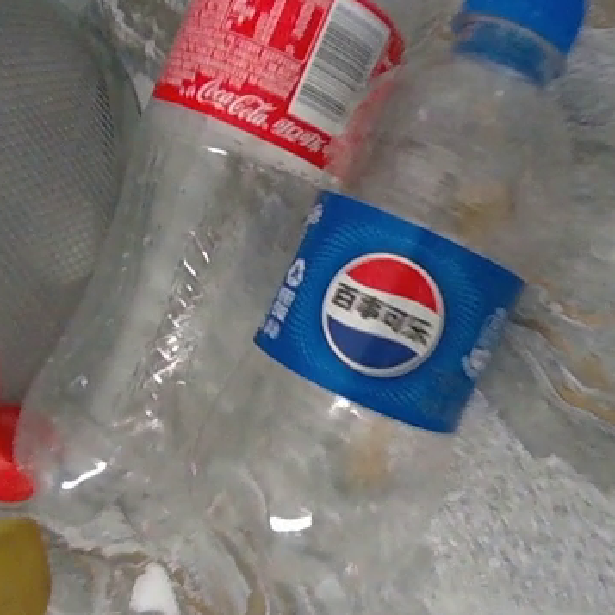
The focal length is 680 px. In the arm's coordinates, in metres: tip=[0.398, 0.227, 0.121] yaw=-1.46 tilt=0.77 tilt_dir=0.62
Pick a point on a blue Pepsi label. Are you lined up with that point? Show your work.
Blue Pepsi label: at (388, 314)
Going straight down, the gripper lands at: (533, 492)
Error right in the picture: about -0.016 m
Error up in the picture: about 0.041 m
Picture right, in the arm's axes = (cos(yaw), sin(yaw)) = (cos(-1.46), sin(-1.46)) = (0.111, -0.994)
Picture up, in the arm's axes = (-sin(yaw), cos(yaw)) = (0.994, 0.111)
Move = error right * picture right + error up * picture up = -0.016 * (0.111, -0.994) + 0.041 * (0.994, 0.111) = (0.039, 0.020) m
New position = tip + move = (0.398, 0.227) + (0.039, 0.020) = (0.437, 0.247) m
Length of the move = sqrt(0.039^2 + 0.020^2) = 0.044 m
Lined up (within 0.02 m)? 0.044 >= 0.02, so no
